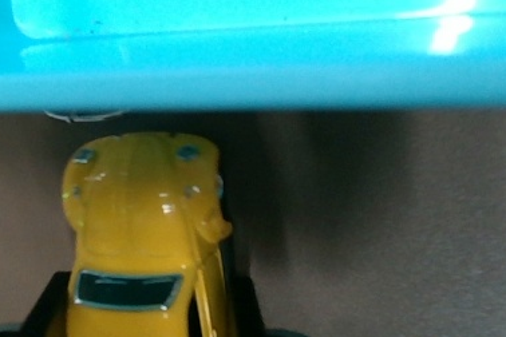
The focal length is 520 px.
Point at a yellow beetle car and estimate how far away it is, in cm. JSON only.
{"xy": [151, 328], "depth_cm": 12.7}
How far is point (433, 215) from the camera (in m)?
0.138
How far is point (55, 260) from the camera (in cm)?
18.1
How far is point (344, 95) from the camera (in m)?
0.071
